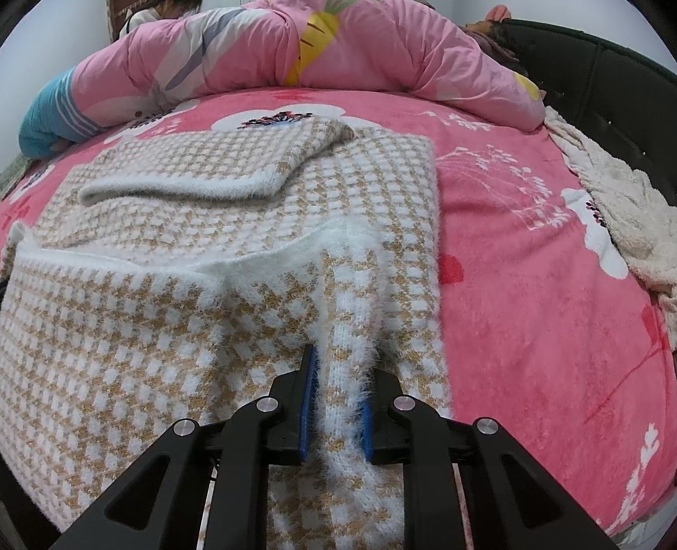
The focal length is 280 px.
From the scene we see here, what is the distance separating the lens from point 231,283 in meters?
0.121

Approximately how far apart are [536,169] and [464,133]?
4.79 inches

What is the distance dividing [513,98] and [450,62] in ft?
0.464

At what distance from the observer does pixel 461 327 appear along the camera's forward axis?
0.145 m

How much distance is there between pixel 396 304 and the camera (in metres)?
0.124

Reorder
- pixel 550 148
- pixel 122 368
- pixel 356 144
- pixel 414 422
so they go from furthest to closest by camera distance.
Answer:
pixel 550 148
pixel 356 144
pixel 122 368
pixel 414 422

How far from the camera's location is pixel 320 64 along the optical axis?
422 mm

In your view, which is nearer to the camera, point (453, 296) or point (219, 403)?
point (219, 403)

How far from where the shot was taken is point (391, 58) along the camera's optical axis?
41.4 cm

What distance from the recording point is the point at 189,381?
102 mm

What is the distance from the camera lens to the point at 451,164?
25.3 cm

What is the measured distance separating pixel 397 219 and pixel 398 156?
73mm

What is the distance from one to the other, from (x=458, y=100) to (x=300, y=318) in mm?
536

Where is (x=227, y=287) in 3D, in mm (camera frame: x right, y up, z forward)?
(-52, -6, 120)

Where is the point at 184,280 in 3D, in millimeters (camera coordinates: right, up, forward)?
(-73, -2, 116)

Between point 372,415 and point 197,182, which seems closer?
point 372,415

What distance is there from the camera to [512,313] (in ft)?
0.494
